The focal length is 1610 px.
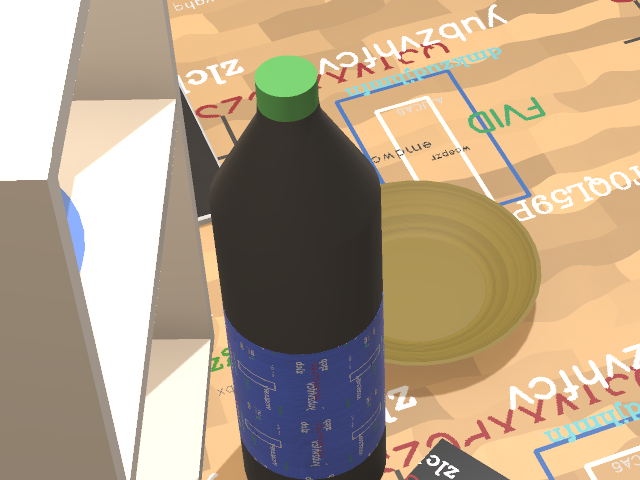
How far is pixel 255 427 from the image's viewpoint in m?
0.915

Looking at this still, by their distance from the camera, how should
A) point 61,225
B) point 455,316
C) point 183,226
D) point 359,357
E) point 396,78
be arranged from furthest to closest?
point 396,78
point 455,316
point 183,226
point 359,357
point 61,225

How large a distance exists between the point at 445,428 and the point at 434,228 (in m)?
0.164

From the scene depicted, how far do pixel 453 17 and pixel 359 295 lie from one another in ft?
1.618

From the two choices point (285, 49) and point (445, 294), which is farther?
point (285, 49)

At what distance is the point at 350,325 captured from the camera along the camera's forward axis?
84.4 cm

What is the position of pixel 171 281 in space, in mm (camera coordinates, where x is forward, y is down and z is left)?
(1001, 26, 92)

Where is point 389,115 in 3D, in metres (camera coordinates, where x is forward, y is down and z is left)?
(1.199, -0.093, -0.052)

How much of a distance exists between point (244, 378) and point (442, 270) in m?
0.240

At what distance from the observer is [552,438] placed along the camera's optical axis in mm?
993

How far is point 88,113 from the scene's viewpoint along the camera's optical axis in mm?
884

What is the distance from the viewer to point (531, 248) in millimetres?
1069

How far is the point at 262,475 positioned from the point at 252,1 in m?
0.482

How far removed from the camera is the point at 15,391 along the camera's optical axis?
0.638 meters

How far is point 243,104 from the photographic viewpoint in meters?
1.214

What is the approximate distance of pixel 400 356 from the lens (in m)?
1.018

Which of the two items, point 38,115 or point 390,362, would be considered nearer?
point 38,115

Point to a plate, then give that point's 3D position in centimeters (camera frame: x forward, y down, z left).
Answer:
[451, 272], at (108.4, 2.2, -8.9)
